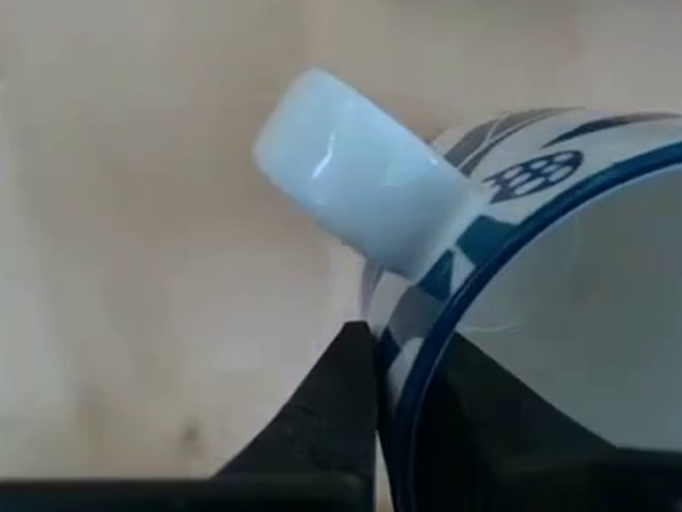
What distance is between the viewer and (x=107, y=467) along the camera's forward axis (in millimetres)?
219

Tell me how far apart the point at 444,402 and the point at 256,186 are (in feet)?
0.47

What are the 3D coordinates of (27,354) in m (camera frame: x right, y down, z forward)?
(-0.106, 0.033, 0.203)

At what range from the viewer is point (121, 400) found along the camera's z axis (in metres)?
0.21

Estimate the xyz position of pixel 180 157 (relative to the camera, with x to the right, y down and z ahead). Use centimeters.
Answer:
(-5.2, -3.2, 20.0)

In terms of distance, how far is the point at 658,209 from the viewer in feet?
0.42

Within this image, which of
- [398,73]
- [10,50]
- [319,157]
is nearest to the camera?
[319,157]

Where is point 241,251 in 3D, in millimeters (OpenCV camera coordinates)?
(-34, -2, 211)

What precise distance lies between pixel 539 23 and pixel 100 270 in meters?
0.17

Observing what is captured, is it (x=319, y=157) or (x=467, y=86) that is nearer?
(x=319, y=157)

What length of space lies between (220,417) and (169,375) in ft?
0.08

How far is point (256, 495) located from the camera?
3.5 centimetres

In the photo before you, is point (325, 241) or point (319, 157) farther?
point (325, 241)

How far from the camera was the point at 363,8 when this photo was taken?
7.92 inches

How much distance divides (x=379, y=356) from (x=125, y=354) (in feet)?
0.47

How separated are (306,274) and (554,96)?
0.11m

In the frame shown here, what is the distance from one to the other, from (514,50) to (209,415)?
0.549 feet

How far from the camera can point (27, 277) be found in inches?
7.79

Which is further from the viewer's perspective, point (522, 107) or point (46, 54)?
point (522, 107)

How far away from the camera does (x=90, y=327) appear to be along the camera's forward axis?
0.21 m

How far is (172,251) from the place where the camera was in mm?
206

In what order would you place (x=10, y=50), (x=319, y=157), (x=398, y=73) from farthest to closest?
1. (x=398, y=73)
2. (x=10, y=50)
3. (x=319, y=157)

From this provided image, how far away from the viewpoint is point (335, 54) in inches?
7.98
